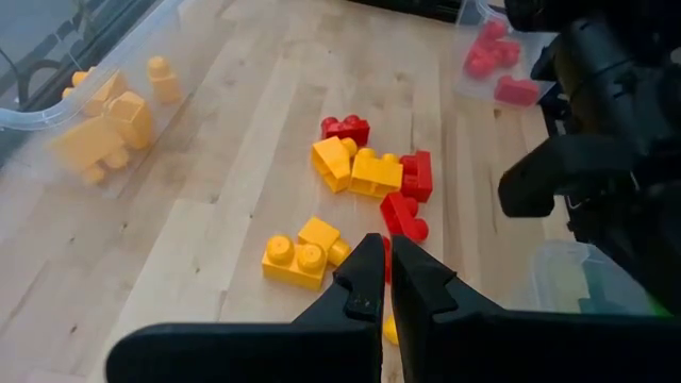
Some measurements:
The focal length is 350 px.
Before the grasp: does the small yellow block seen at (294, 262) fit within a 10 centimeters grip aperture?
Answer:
yes
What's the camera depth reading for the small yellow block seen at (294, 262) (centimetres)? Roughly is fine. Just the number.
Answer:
35
